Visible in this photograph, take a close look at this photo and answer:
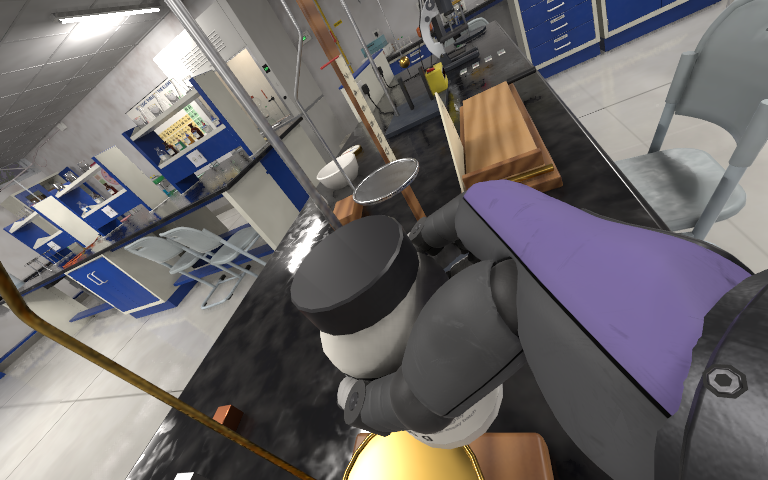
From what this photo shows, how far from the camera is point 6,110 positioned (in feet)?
12.052

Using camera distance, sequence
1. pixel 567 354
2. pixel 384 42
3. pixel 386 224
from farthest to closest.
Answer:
1. pixel 384 42
2. pixel 386 224
3. pixel 567 354

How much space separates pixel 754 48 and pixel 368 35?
3682 millimetres

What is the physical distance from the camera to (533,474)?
0.220m

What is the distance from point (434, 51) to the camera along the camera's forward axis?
1405 mm

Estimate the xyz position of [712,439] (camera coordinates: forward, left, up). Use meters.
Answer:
(0.037, -0.039, -0.024)

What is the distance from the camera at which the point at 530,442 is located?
0.234 meters

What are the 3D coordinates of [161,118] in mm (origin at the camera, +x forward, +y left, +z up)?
(2520, 1793, 979)

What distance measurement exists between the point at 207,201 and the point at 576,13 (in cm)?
351.8

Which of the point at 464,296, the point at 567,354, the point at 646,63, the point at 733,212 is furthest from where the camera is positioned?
the point at 646,63

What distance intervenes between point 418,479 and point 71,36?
4.700 meters

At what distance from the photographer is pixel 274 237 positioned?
95.95 inches

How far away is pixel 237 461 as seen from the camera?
15.01 inches

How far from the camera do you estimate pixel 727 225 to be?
1.218 metres

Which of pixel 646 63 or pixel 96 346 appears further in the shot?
pixel 96 346

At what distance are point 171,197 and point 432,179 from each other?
141.84 inches

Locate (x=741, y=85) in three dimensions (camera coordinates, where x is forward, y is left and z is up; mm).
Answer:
(757, -866, 374)

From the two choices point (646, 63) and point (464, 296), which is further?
point (646, 63)

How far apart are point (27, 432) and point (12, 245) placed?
445.9cm

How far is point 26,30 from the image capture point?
8.413 ft

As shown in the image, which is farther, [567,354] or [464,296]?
[464,296]

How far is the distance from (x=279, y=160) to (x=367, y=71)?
4.583 ft

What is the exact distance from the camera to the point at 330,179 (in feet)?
2.957
